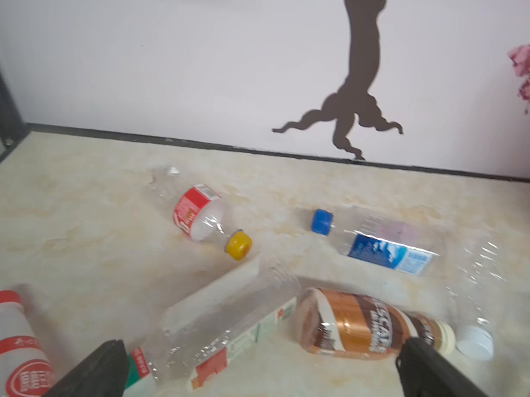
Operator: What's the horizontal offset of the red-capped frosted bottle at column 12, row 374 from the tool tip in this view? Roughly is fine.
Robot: Left: 18 cm.
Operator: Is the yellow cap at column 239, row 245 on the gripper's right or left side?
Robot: Left.
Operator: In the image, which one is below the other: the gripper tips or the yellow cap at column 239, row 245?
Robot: The gripper tips.
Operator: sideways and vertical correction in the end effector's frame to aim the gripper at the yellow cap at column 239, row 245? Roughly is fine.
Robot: Left: 2 cm / down: 11 cm.
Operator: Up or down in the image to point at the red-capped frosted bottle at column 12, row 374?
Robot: Down.
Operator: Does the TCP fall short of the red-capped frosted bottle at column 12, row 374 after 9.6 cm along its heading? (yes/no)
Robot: No.
